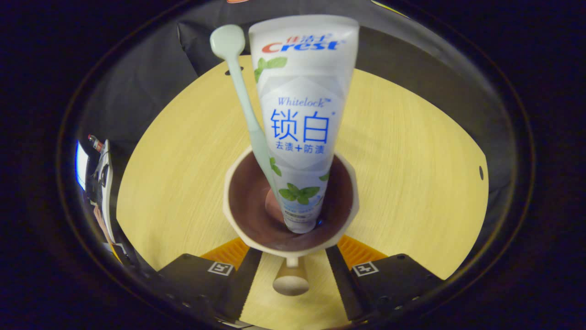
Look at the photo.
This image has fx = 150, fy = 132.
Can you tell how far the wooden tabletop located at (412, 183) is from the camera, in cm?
17.4cm.
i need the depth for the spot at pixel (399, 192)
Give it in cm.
17.1cm.
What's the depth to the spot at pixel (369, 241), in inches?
6.0in.
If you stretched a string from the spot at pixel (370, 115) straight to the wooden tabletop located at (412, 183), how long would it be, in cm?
14.6cm.
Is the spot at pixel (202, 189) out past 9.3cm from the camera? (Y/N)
Y.
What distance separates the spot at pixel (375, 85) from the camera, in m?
0.250m.
